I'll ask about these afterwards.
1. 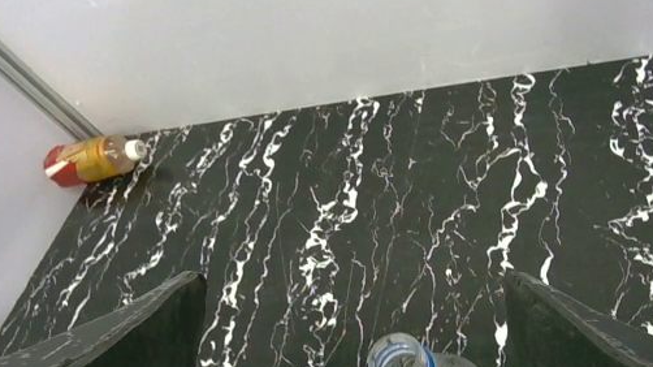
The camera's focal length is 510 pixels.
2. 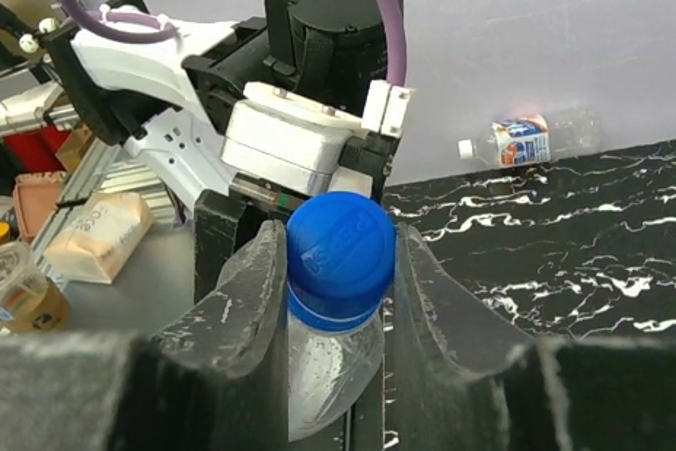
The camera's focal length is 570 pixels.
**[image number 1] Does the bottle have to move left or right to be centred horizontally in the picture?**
right

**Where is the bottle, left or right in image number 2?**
right

